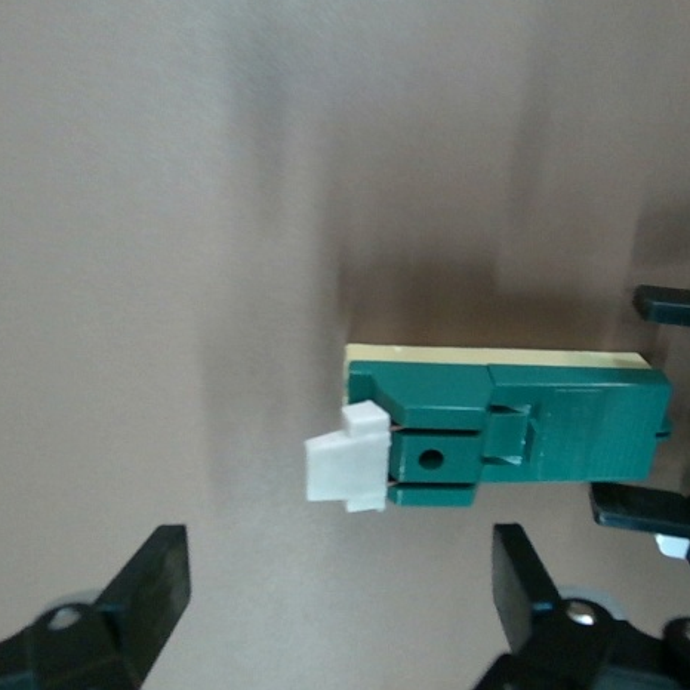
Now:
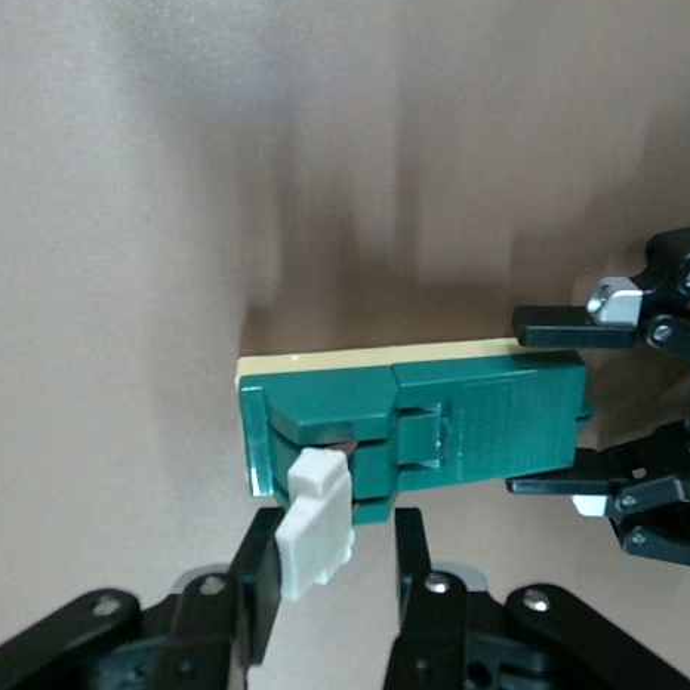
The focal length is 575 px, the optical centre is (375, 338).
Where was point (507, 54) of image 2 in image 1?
[625, 89]
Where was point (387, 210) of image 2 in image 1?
[497, 224]
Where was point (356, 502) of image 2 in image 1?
[443, 484]
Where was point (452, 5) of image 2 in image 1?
[579, 43]
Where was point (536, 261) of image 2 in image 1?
[631, 283]
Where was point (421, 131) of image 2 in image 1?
[537, 154]
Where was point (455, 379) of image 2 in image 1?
[546, 384]
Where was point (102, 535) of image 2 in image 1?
[206, 491]
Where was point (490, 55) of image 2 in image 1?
[609, 90]
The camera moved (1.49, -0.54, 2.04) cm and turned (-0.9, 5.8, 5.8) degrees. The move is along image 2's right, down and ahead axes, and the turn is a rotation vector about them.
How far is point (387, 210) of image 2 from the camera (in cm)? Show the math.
Match in image 1: (497, 224)
Lens distortion: small
Corrected for the turn = (497, 224) rotated by (0.9, -5.8, -5.8) degrees = (425, 208)
Shift in x = 425 - 387 = 38 px
Pixels from centre = 425 - 375 = 50 px
Depth = (focal length × move right - pixels from centre × move ahead) / shift = (575 × 1.49 - 50 × 2.04) / 38 = (856.75 - 102) / 38 = 754.75 / 38 = 19.9 cm
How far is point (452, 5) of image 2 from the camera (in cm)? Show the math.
Match in image 1: (579, 43)
Lens distortion: small
Corrected for the turn = (579, 43) rotated by (0.9, -5.8, -5.8) degrees = (487, 24)
Shift in x = 487 - 452 = 35 px
Pixels from centre = 487 - 375 = 112 px
Depth = (focal length × move right - pixels from centre × move ahead) / shift = (575 × 1.49 - 112 × 2.04) / 35 = (856.75 - 228.48) / 35 = 628.27 / 35 = 18.0 cm
